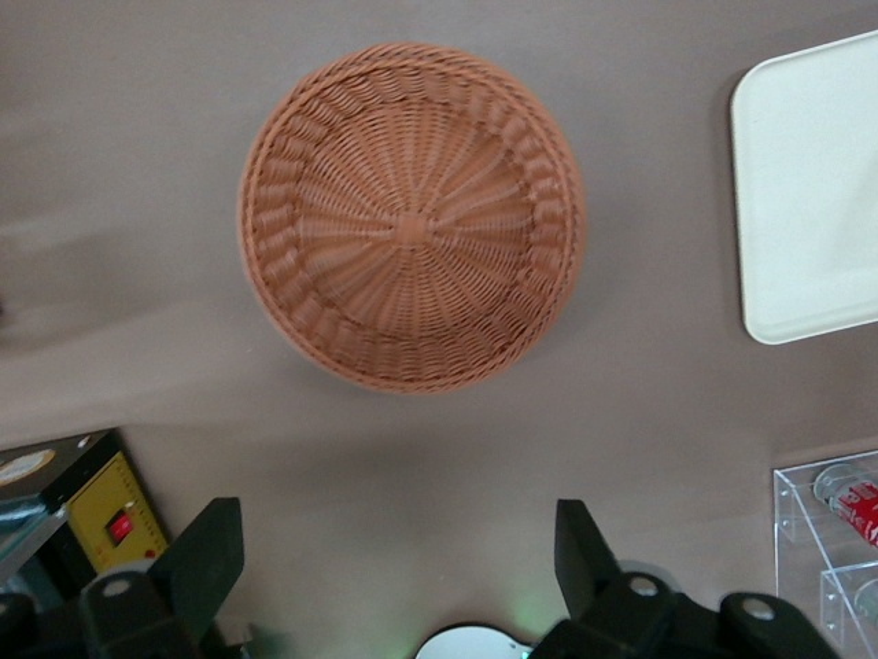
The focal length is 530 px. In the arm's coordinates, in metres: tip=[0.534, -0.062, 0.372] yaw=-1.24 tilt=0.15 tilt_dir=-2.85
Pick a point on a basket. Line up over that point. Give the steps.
Basket: pixel (410, 220)
Going straight down, the gripper lands at: (429, 274)
Offset right in the picture ~ -0.015 m
Offset up in the picture ~ 0.051 m
Picture right, in the arm's axes = (cos(yaw), sin(yaw)) = (cos(-1.24), sin(-1.24)) = (0.325, -0.946)
Picture up, in the arm's axes = (-sin(yaw), cos(yaw)) = (0.946, 0.325)
Move = offset right * picture right + offset up * picture up = -0.015 * (0.325, -0.946) + 0.051 * (0.946, 0.325) = (0.043, 0.031) m
New position = tip + move = (0.534, -0.062) + (0.043, 0.031) = (0.577, -0.031) m
Distance to move = sqrt(0.043**2 + 0.031**2) = 0.053 m
Already lined up (within 0.02 m)? 0.053 >= 0.02, so no
